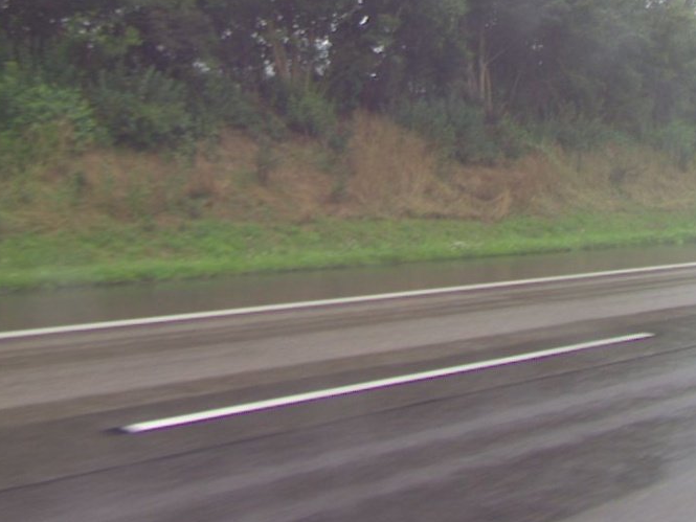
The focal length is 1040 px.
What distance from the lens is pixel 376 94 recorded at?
30361 mm

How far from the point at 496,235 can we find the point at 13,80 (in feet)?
37.0

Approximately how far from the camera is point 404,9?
28.3 metres

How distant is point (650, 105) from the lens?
38.3 m

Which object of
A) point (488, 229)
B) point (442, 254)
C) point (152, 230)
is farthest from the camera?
point (488, 229)

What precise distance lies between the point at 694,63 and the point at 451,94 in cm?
1204

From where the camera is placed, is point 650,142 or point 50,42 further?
point 650,142

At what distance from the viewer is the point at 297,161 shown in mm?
24467

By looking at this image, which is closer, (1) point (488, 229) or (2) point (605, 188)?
(1) point (488, 229)

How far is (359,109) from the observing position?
93.8 feet

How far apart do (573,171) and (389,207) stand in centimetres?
906

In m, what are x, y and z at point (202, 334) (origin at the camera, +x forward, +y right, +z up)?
(9.72, -1.38, -0.66)

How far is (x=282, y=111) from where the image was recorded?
87.7ft

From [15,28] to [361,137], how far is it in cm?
910

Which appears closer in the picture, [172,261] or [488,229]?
[172,261]

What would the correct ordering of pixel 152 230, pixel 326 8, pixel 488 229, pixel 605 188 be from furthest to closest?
pixel 605 188, pixel 326 8, pixel 488 229, pixel 152 230

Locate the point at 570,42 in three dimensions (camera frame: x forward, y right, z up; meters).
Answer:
(35.49, 7.51, 7.16)

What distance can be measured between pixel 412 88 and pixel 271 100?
6.67m

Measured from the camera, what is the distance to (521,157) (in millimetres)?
30383

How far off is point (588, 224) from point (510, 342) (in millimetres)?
19382

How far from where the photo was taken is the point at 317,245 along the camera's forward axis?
20778 mm

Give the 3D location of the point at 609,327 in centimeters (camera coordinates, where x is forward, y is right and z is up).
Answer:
(1042, 252, -61)

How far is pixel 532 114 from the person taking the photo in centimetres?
3236
